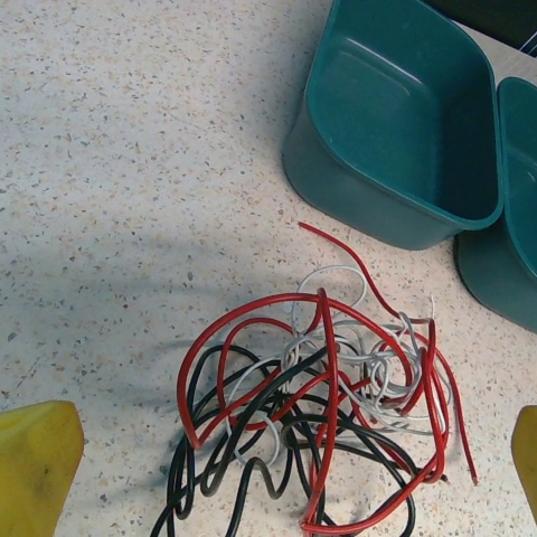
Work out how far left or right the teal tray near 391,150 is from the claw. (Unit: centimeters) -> right 8.3 cm
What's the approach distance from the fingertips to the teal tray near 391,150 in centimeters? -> 32.7 cm
